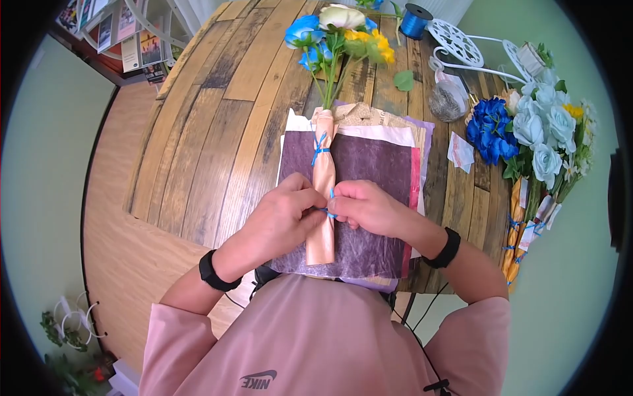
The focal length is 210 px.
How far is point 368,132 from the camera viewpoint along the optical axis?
37.9 cm

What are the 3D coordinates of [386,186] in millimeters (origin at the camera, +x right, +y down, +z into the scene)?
(145, -27, 376)

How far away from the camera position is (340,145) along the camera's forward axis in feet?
1.231

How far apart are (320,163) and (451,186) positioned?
308 mm

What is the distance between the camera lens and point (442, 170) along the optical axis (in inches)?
15.23

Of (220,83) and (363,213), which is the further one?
(220,83)

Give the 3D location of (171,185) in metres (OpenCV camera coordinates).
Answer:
(-0.313, -0.035, 0.378)

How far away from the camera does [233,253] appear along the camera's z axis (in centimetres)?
23.8

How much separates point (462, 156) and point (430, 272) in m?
0.286

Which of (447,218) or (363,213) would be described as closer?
(363,213)

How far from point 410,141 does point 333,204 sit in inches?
9.13

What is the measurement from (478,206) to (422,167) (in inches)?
7.75

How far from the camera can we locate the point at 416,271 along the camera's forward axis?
36.9 cm

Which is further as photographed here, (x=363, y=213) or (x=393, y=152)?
(x=393, y=152)

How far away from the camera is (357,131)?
38.0cm

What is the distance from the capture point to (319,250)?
0.312 meters

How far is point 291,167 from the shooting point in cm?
37.7

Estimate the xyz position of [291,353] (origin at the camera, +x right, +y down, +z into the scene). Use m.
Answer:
(-0.023, 0.178, 0.190)

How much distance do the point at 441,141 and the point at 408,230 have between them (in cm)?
29.4

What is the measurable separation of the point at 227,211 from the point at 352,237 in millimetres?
243

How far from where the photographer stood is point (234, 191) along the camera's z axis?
38.0cm
